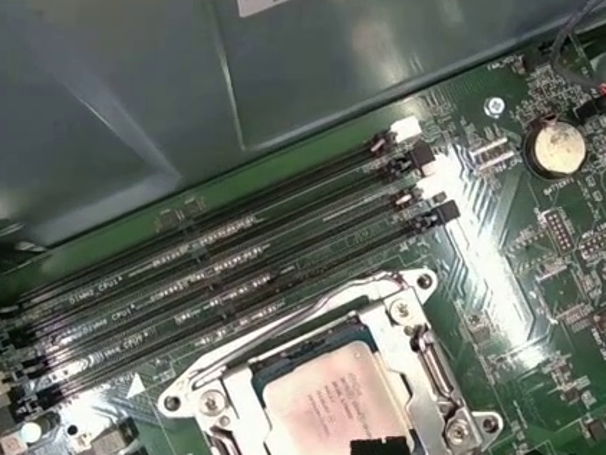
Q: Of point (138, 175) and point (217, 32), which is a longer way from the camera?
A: point (138, 175)
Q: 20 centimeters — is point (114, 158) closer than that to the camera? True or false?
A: true
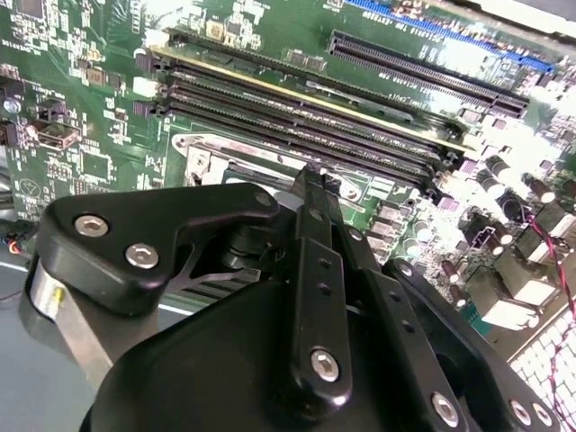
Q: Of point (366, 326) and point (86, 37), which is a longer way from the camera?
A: point (86, 37)
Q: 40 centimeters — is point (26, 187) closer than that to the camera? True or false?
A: true
